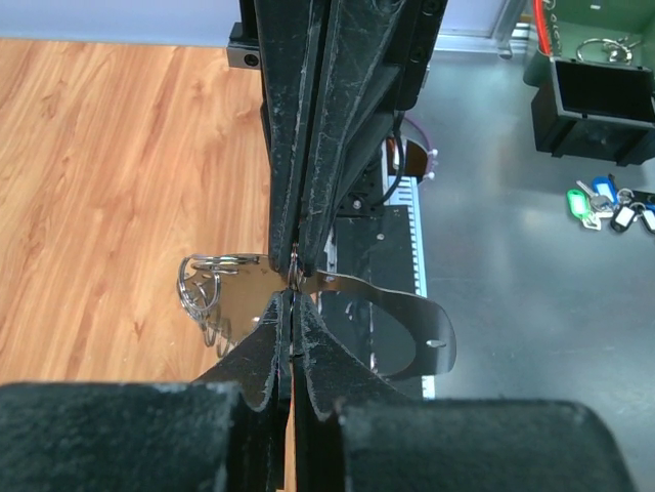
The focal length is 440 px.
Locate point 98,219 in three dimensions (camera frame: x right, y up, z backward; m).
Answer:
(-0.303, 0.035, -0.564)

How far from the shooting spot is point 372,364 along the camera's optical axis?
0.493 m

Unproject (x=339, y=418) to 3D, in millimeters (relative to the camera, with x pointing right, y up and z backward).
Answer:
(1, -16, -40)

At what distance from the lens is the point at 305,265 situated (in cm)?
13.3

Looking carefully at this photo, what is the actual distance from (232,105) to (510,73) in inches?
18.12

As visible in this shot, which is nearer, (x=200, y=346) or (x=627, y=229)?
(x=200, y=346)

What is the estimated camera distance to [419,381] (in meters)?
0.489

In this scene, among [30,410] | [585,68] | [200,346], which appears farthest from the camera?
[585,68]

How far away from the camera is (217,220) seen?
1.889 feet

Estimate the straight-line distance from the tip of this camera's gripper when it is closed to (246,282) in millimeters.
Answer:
17

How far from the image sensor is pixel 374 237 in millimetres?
576

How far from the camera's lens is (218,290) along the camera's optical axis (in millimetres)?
156

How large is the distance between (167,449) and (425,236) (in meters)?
0.570

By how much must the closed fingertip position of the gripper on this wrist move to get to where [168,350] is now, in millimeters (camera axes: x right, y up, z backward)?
(-168, -99, -337)

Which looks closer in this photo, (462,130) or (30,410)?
(30,410)

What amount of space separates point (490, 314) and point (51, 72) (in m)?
0.761

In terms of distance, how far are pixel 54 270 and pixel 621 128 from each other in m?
0.754

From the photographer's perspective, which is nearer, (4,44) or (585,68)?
(585,68)

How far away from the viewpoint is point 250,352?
93 mm

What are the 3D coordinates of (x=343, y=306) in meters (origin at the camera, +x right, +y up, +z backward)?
(0.018, -0.072, -0.526)

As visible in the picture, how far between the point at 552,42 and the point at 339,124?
0.759m

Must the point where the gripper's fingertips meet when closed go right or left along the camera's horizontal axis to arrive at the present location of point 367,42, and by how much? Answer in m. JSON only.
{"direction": "right", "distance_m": 0.023}

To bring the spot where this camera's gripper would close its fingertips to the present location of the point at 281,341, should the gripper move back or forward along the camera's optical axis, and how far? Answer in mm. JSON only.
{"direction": "back", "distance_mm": 49}

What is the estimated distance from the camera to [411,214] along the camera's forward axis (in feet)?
1.961

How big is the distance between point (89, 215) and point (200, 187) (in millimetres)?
150

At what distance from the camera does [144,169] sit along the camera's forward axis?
1.998ft

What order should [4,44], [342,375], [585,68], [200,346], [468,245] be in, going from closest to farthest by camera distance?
[342,375], [200,346], [468,245], [585,68], [4,44]
